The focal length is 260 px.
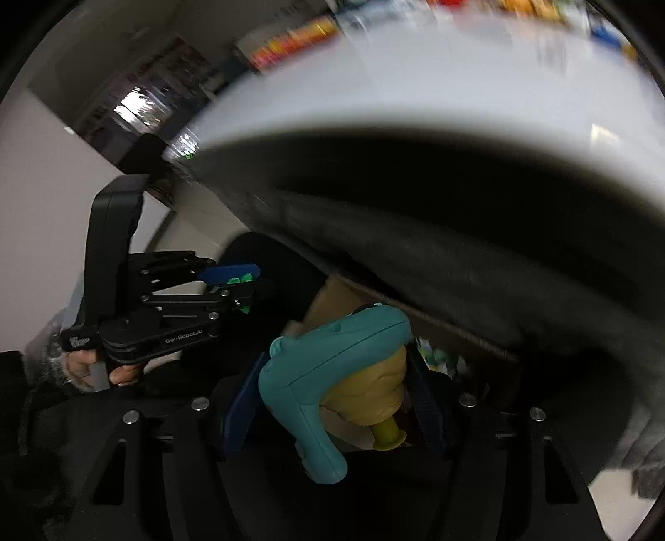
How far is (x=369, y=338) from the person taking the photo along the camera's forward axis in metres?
0.086

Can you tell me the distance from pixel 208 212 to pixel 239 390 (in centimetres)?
203.8

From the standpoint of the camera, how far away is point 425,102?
0.247 feet

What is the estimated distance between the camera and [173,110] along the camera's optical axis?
2910mm

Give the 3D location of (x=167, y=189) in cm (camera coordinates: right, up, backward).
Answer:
(-192.2, 113.2, -231.1)

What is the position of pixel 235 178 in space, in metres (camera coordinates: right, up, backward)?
(-0.110, 0.122, -0.251)

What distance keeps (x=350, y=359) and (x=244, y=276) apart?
0.176m

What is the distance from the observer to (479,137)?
0.066 metres

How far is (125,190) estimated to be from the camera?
0.297ft

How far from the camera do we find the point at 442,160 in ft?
0.293

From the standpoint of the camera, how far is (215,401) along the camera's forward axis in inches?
2.89

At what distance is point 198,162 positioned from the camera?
25.7cm

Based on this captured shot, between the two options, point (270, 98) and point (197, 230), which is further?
point (197, 230)

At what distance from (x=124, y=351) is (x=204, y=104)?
459.5 cm

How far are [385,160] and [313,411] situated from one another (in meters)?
0.112

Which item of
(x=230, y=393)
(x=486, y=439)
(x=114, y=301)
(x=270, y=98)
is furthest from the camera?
(x=270, y=98)

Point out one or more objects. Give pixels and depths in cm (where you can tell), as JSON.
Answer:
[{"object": "green toy", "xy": [239, 280]}, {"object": "white round table", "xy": [416, 83], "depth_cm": 8.5}]

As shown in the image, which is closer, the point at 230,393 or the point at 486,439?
the point at 486,439
